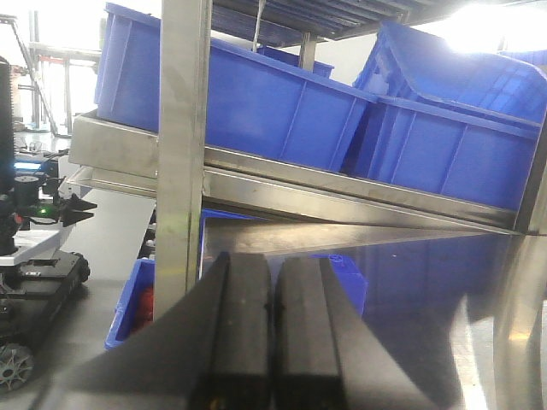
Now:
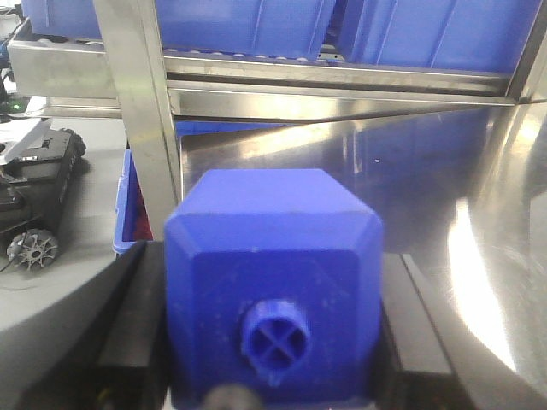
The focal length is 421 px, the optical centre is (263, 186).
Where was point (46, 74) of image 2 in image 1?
[99, 146]
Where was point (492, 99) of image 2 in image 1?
[501, 229]
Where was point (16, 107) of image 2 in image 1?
[44, 211]
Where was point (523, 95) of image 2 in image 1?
[530, 229]
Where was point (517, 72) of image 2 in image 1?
[521, 209]
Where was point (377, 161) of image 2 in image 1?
[393, 255]
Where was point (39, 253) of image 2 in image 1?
[12, 372]
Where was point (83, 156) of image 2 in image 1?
[84, 283]
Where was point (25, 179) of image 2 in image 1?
[22, 292]
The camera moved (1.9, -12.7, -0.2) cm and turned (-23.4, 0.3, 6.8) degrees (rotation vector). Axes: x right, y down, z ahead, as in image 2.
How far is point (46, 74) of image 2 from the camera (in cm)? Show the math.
In image 1: (99, 146)
Lens distortion: small
Without the rotation = (99, 146) rotated by (23.4, -0.3, -6.8) degrees = (61, -21)
Shift in y = -21 − 74 = -95 px
Pixels from centre = -21 − 186 = -207 px
Depth = (focal length × move down − pixels from centre × move ahead) ÷ shift = (421 × (-12.7) − (-207) × (-0.2)) ÷ (-95) = (-5346.7 − 41.4) ÷ (-95) = -5388.1 ÷ (-95) = 56.7 cm
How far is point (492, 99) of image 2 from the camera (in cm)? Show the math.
In image 1: (501, 229)
Lens distortion: small
Without the rotation = (501, 229) rotated by (23.4, -0.3, -6.8) degrees = (505, 22)
Shift in y = 22 − 99 = -77 px
Pixels from centre = 22 − 186 = -164 px
Depth = (focal length × move down − pixels from centre × move ahead) ÷ shift = (421 × (-12.7) − (-164) × (-0.2)) ÷ (-77) = (-5346.7 − 32.8) ÷ (-77) = -5379.5 ÷ (-77) = 69.9 cm
